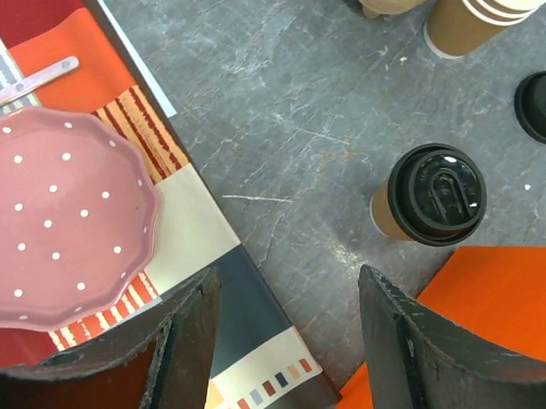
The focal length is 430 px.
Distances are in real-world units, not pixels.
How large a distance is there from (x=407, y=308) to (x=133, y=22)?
439mm

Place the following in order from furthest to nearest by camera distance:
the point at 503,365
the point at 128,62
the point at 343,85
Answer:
the point at 343,85 > the point at 128,62 > the point at 503,365

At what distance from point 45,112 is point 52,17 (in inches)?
4.11

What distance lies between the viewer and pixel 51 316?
374 mm

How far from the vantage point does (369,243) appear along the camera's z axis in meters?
0.438

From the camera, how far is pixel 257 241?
1.390ft

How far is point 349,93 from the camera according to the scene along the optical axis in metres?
0.465

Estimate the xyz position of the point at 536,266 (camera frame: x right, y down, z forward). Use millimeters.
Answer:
(201, 47, 313)

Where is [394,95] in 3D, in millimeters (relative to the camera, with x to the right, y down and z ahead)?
(135, -121, 472)

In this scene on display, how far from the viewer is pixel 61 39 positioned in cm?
42.7

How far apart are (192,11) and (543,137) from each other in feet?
1.363

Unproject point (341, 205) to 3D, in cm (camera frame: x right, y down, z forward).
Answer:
(7.1, 0.1, 44.2)

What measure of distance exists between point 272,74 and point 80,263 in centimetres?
26.5

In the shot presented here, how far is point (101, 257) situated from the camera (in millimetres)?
392

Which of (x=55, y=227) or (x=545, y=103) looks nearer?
(x=55, y=227)

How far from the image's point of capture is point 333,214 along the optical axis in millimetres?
439

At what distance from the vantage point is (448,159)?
13.92 inches

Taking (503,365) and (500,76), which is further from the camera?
(500,76)

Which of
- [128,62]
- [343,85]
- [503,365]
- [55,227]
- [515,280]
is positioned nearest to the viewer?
[503,365]

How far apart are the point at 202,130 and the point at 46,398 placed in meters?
0.404

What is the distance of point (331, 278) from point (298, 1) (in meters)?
0.303

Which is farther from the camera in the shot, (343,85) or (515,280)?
(343,85)

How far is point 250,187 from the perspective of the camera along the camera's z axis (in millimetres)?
432
